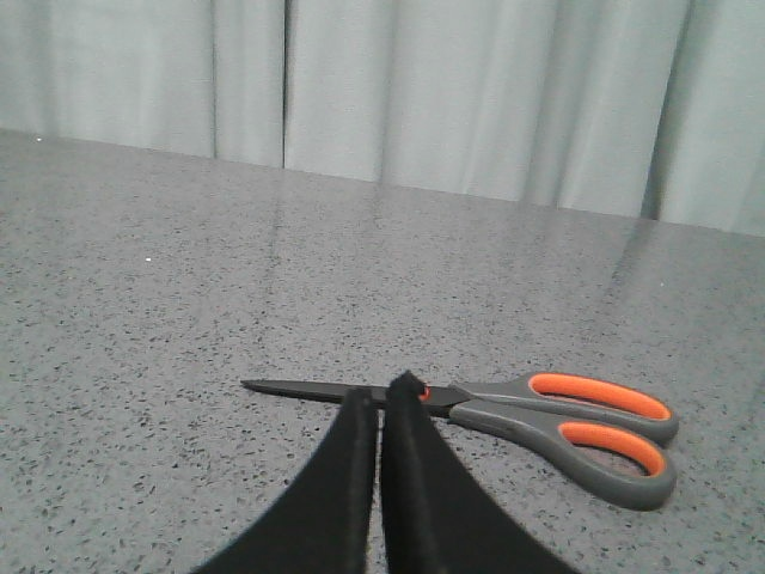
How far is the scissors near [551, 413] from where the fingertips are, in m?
I'd put it at 0.184m.
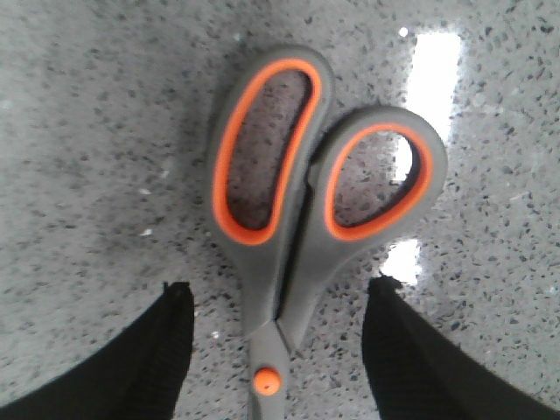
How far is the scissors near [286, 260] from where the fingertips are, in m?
I'd put it at 0.041m.
